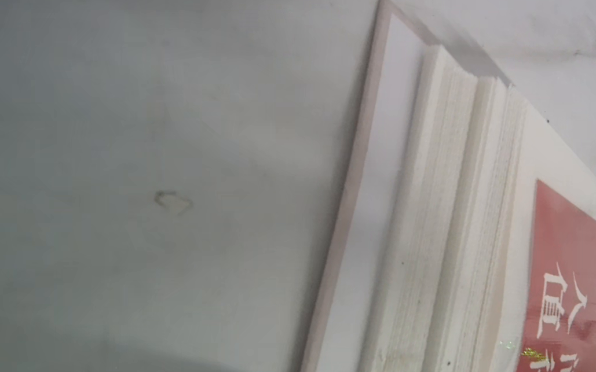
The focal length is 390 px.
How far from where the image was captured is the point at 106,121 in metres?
0.077

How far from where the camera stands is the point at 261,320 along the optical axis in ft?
0.311

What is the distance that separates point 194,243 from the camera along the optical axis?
0.282 feet

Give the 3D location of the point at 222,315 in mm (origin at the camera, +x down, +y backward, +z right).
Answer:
(26, -89, -15)

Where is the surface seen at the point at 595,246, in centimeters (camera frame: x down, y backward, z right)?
(4.1, -23.6, 21.3)

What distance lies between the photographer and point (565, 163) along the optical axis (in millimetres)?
193

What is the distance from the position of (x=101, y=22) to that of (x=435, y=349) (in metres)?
0.118

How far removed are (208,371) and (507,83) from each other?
0.482 ft

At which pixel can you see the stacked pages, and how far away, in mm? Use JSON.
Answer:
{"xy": [434, 252], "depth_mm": 124}

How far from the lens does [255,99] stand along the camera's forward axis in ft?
0.300

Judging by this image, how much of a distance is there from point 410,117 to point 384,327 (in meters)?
0.061

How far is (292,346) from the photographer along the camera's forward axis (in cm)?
10.0

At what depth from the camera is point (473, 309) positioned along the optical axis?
13.4cm

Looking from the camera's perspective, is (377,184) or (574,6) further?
(574,6)

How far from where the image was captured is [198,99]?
8.5 centimetres

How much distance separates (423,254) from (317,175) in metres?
0.047

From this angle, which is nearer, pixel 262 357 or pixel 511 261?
pixel 262 357

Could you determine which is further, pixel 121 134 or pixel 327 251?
pixel 327 251
